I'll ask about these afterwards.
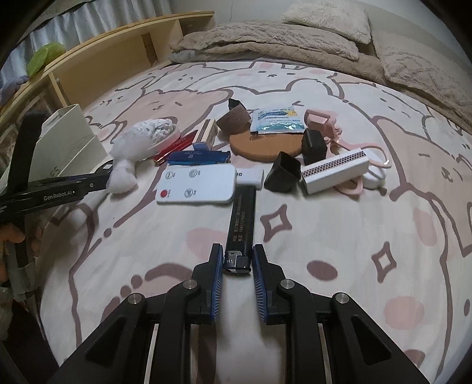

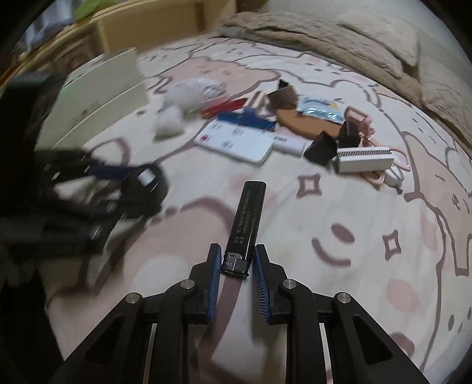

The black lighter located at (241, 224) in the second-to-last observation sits 0.138 metres from the camera.
